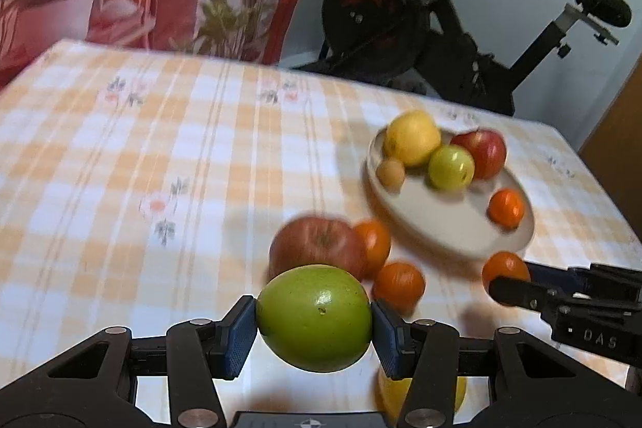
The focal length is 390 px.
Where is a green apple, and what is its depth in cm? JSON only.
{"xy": [312, 310], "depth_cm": 13.2}
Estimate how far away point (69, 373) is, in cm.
7.3
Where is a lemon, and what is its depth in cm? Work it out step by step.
Pixel: (412, 135)
Endpoints: (392, 121), (430, 155)
Size in the image = √((430 − 392)² + (155 − 121)²) = 51 px
Real size ≈ 5.1 cm
Distance = focal length × real size / size in the image = 390 × 5.1 / 51 = 39.0 cm
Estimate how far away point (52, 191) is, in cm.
27.3
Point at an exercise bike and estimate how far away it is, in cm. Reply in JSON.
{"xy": [381, 7], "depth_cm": 125.2}
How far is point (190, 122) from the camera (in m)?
0.376
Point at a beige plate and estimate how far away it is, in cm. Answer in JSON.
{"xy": [452, 221], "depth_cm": 36.1}
